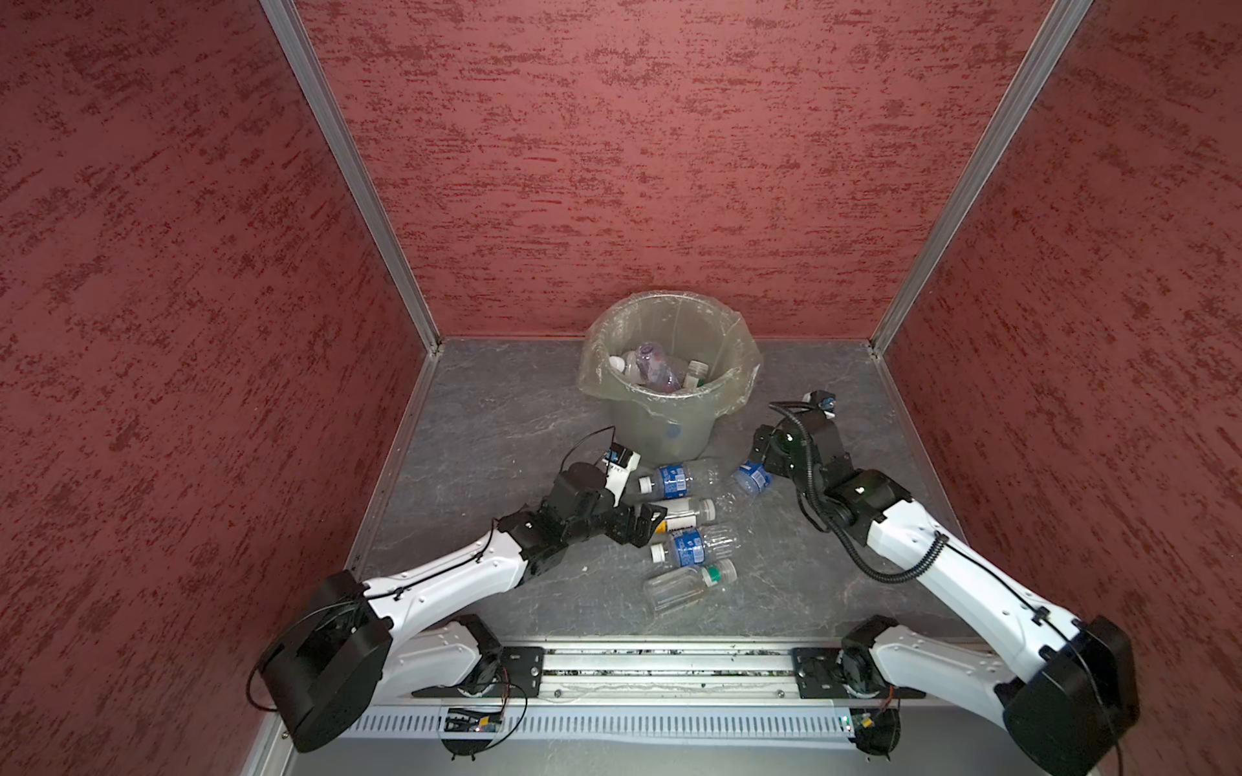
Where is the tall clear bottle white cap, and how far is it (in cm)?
(653, 367), 91.3 cm
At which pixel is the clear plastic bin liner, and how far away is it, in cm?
(668, 348), 101.6 cm
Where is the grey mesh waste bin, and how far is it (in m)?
(673, 363), 1.000 m
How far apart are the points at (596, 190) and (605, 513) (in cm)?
62.9
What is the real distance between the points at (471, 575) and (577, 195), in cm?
73.9
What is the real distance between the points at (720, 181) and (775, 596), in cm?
78.9
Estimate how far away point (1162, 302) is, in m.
0.601
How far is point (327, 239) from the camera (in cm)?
85.8
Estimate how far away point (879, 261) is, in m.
1.086
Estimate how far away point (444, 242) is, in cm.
105.1
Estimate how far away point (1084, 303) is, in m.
0.703
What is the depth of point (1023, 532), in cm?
81.3
